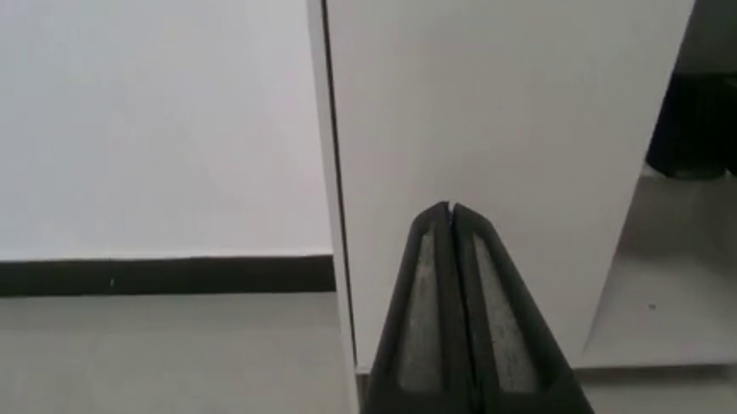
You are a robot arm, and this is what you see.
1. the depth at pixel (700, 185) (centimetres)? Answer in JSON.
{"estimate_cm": 70.6}
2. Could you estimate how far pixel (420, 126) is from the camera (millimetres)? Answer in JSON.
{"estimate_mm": 377}
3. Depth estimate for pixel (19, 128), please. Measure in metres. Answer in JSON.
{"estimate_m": 0.672}
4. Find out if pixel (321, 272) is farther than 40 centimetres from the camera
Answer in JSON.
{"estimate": true}
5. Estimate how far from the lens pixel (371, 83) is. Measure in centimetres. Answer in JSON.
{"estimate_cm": 35.8}
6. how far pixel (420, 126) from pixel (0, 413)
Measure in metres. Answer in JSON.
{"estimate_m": 0.636}
